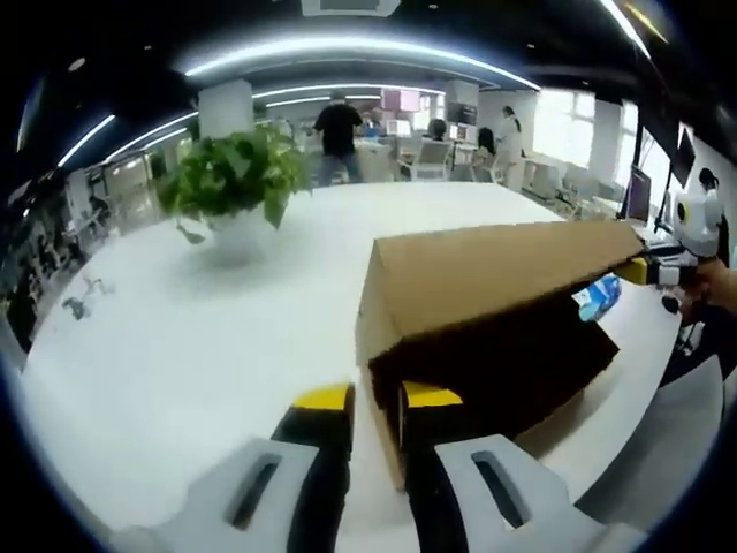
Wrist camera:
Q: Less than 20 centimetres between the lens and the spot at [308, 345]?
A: No
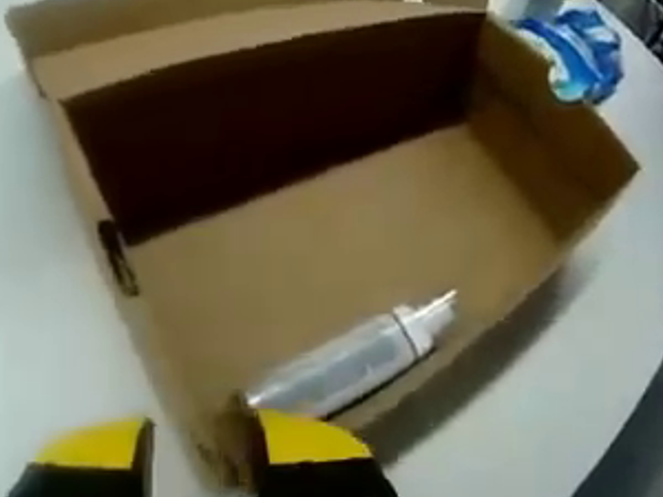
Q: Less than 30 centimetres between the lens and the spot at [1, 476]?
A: Yes
